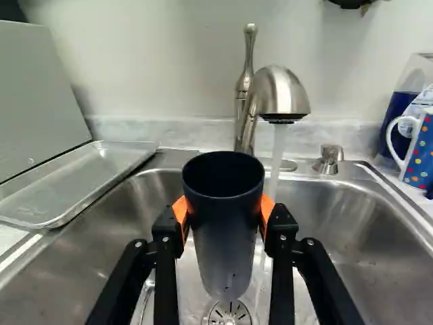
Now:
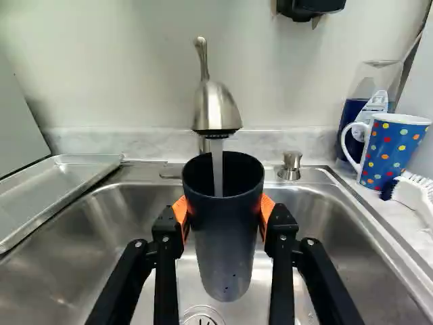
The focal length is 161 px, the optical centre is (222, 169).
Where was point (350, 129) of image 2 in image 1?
[396, 123]
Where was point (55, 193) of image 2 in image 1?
[101, 174]
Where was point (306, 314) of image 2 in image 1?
hidden
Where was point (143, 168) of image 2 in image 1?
[177, 156]
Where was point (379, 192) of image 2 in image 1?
[424, 191]
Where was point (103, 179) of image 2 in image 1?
[141, 165]
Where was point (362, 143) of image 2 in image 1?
[408, 139]
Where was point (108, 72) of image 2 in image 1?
[148, 62]
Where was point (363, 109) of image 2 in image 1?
[413, 102]
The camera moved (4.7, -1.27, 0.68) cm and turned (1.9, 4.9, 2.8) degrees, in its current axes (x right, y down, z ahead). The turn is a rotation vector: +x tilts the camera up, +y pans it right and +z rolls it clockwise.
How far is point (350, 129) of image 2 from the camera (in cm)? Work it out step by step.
In image 1: (396, 123)
Lens distortion: too large to triangulate
Depth by eye: about 34.2 cm
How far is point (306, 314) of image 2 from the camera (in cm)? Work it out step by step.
In image 1: hidden, so can't triangulate
Depth by eye: about 30.0 cm
